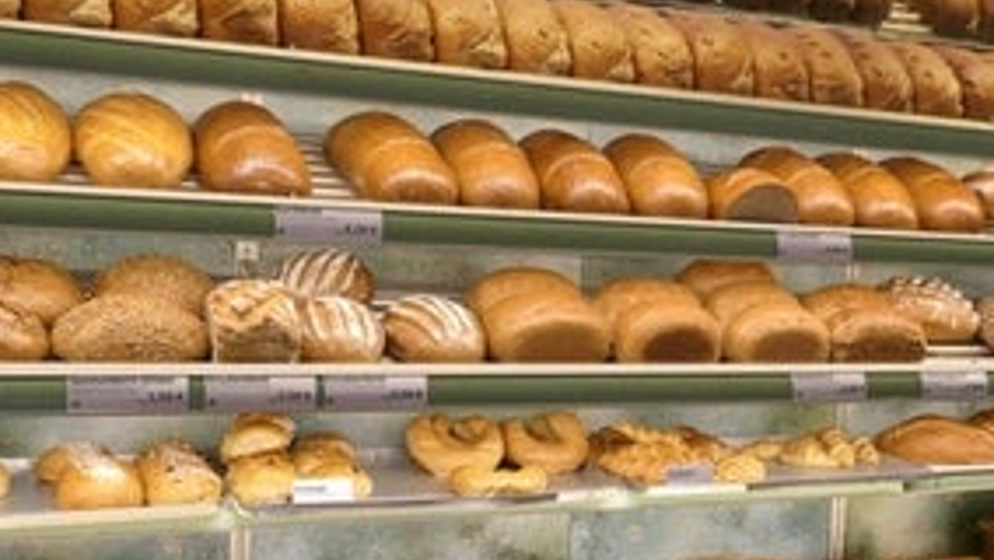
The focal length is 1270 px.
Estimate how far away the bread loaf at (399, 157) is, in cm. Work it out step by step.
Opposite edges: (327, 158), (448, 164)
Real span ≈ 24.7 cm
Span in the image = √((448 − 327)² + (164 − 158)²) = 121 px
Depth = focal length × real span ÷ span in the image = 1270 × 24.7 ÷ 121 = 259.2 cm
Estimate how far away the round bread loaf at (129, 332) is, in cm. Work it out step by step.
Opposite edges: (50, 332), (207, 334)
Real span ≈ 28.6 cm
Span in the image = √((207 − 50)² + (334 − 332)²) = 157 px
Depth = focal length × real span ÷ span in the image = 1270 × 28.6 ÷ 157 = 231.4 cm
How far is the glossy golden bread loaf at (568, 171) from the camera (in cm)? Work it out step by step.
Opposite edges: (521, 140), (631, 211)
Real span ≈ 28.2 cm
Span in the image = √((631 − 521)² + (211 − 140)²) = 131 px
Depth = focal length × real span ÷ span in the image = 1270 × 28.2 ÷ 131 = 273.4 cm
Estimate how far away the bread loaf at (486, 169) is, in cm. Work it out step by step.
Opposite edges: (433, 131), (538, 206)
Real span ≈ 27.0 cm
Span in the image = √((538 − 433)² + (206 − 131)²) = 129 px
Depth = focal length × real span ÷ span in the image = 1270 × 27.0 ÷ 129 = 265.8 cm
